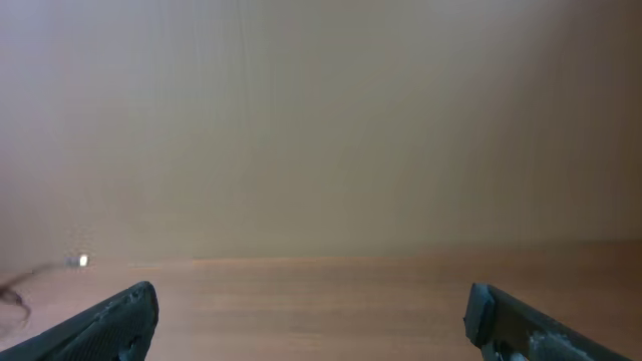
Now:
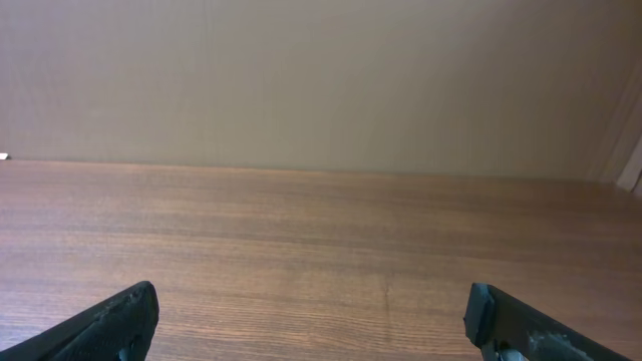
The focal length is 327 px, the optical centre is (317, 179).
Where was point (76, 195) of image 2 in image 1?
hidden
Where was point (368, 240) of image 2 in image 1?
[419, 324]
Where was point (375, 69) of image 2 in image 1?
[405, 153]
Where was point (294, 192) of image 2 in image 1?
[340, 276]
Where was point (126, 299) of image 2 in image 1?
on the gripper
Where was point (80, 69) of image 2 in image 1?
[150, 180]
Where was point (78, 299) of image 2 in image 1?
out of view
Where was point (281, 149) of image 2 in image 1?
[324, 234]
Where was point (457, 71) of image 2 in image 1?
[485, 146]
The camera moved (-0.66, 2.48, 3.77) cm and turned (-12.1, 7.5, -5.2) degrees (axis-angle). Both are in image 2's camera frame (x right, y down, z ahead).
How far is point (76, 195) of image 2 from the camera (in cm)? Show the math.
In image 1: hidden, so can't triangulate
Depth by eye ≈ 52.9 cm
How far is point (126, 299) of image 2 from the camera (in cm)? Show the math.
In image 1: it moves with the camera, so can't triangulate
Depth by eye ≈ 7.9 cm
